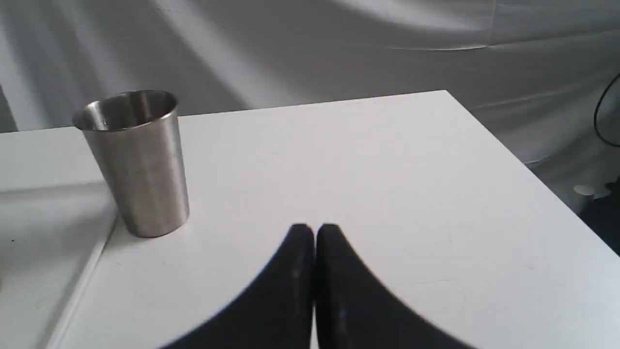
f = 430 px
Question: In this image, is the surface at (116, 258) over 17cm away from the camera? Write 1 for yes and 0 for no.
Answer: 1

